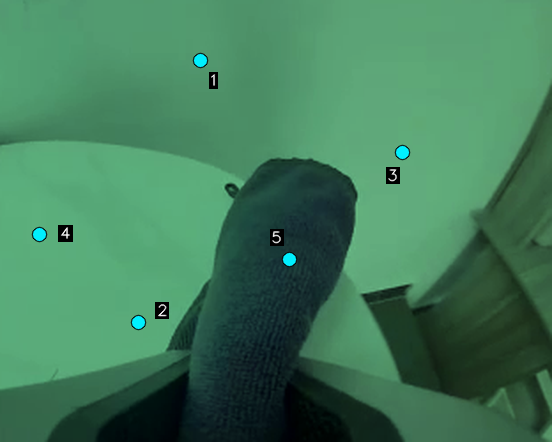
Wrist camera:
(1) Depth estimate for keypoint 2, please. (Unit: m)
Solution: 0.122 meters
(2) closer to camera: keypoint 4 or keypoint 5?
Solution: keypoint 5
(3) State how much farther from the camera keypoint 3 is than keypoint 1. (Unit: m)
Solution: 0.161 meters
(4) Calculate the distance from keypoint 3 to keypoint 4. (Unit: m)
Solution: 0.509 meters
